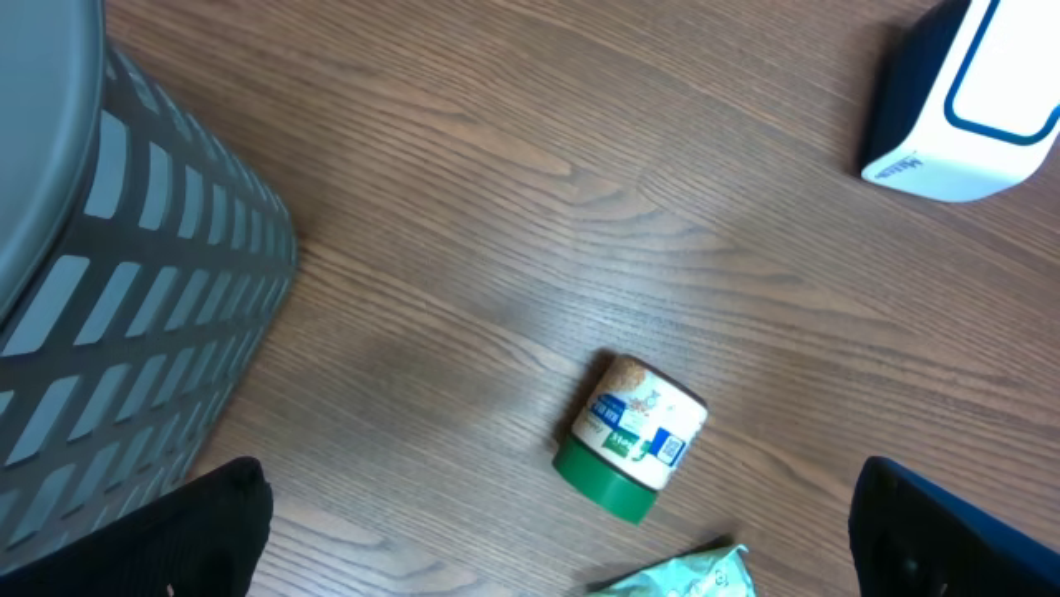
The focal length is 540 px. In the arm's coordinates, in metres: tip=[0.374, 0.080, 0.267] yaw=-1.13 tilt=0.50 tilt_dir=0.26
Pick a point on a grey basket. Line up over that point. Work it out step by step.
Grey basket: at (118, 299)
Where the gripper would land: (490, 361)
Offset right in the picture ≈ -0.111 m
Offset up in the picture ≈ 0.035 m
Picture right, in the arm's axes = (cos(yaw), sin(yaw)) = (cos(-1.13), sin(-1.13)) = (0.427, -0.904)
Picture up, in the arm's axes = (-sin(yaw), cos(yaw)) = (0.904, 0.427)
Move = offset right × picture right + offset up × picture up = -0.111 × (0.427, -0.904) + 0.035 × (0.904, 0.427) = (-0.016, 0.115) m
Target = tip + move = (0.374, 0.080) + (-0.016, 0.115) = (0.358, 0.195) m
Length of the move = √((-0.016)² + 0.115²) = 0.116 m
Lined up to begin with (within 0.02 m)? 0.116 ≥ 0.02, so no
